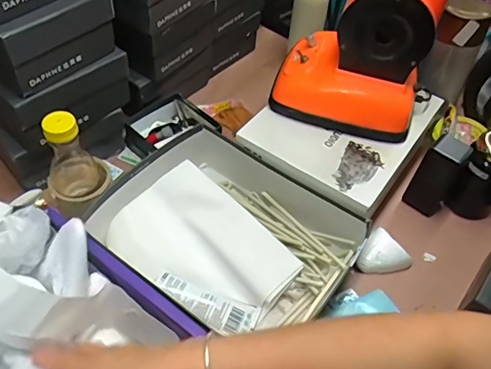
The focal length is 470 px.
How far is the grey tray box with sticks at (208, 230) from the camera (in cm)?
66.1
